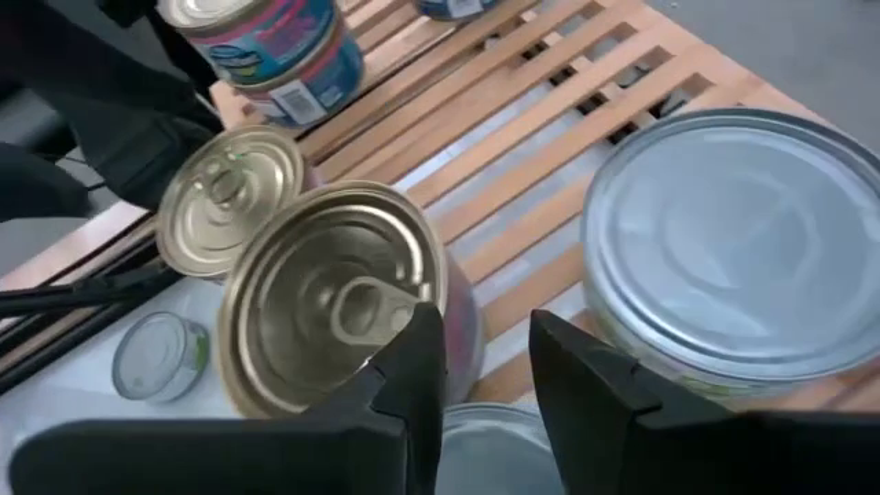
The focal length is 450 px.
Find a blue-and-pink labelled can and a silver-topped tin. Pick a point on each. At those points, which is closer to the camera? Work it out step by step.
Blue-and-pink labelled can: at (297, 98), depth ≈ 26.4 cm
Silver-topped tin: at (242, 178), depth ≈ 22.4 cm
Depths: 22.4 < 26.4
Closer: silver-topped tin
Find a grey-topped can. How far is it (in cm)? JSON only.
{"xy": [337, 268], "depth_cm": 15.4}
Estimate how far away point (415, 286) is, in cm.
14.1
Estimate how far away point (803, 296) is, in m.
0.109
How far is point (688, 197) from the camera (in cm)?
13.0
